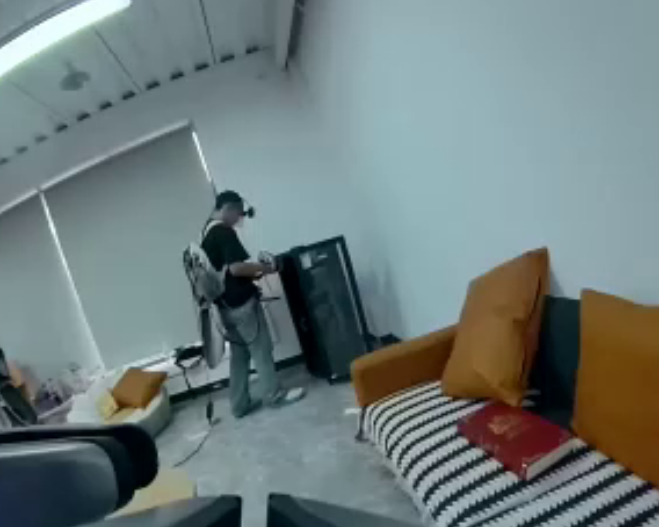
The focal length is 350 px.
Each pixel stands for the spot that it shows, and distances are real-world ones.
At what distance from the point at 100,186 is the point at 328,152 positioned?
7.068 ft

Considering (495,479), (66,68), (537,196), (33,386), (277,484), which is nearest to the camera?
(495,479)

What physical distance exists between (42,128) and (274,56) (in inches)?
87.73

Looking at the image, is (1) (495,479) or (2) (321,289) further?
(2) (321,289)

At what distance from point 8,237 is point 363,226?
138.32 inches

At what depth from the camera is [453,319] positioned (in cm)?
187.6

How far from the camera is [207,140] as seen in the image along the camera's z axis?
3.030 m

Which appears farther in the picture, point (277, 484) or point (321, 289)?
point (321, 289)

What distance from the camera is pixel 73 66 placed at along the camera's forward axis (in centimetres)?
205.1

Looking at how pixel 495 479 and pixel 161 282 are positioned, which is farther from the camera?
pixel 161 282

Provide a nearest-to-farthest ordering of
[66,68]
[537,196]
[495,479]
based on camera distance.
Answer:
[495,479]
[537,196]
[66,68]

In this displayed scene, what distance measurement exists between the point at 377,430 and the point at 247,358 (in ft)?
4.533

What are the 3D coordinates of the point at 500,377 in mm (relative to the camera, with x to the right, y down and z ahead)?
(513, 317, 979)

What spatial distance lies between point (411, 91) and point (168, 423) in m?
2.810

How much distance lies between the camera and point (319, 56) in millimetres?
2505

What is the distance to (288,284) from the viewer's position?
267.4cm

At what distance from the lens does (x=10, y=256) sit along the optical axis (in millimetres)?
2738

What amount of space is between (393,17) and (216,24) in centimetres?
163.1

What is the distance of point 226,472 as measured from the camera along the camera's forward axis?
1.641m

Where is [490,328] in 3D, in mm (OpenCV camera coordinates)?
(516, 192, 1086)

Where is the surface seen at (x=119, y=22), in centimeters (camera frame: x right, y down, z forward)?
(-128.6, -166.6, 190.1)

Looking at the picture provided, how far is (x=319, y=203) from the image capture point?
3.124 metres

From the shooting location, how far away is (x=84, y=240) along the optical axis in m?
2.917
